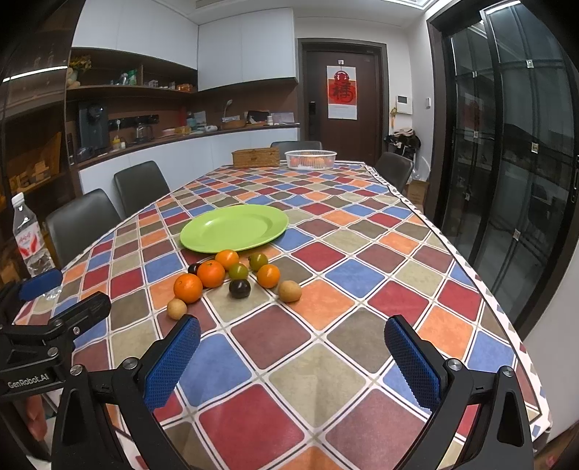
Query: Camera-to-green plate near column 233, row 227 range? Report lengths in m. Number only.
Result: 0.469
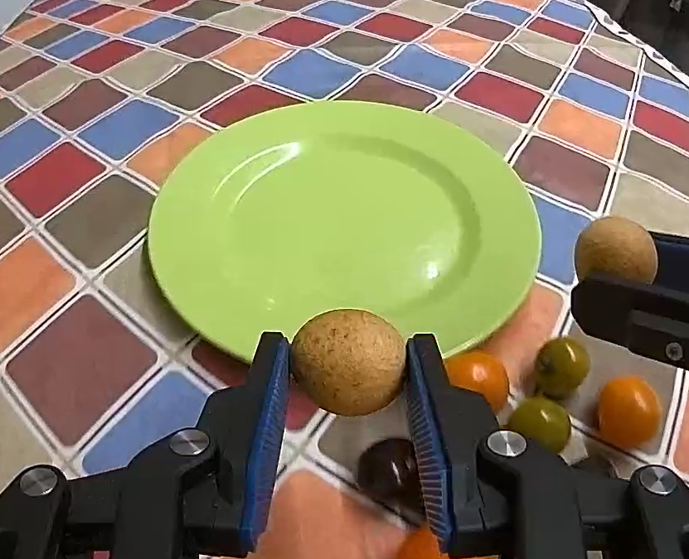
Query: Camera-to-spot at column 487, row 488 range? Report lengths in m. Number only.
Result: 0.078
